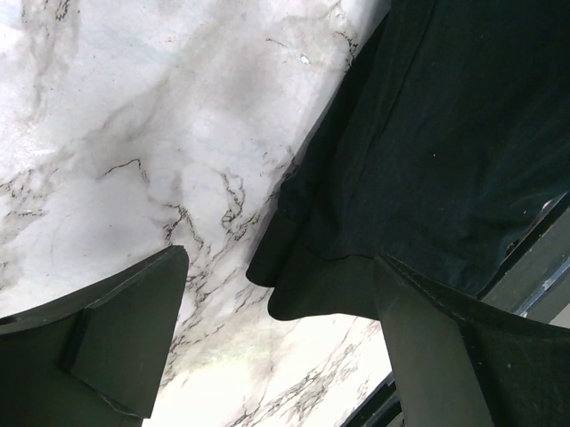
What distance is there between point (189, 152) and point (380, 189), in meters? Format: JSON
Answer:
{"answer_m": 0.095}
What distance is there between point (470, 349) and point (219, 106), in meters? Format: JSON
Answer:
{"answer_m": 0.120}
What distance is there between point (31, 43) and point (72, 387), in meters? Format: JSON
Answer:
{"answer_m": 0.105}
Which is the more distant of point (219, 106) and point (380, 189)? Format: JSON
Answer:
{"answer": "point (380, 189)"}
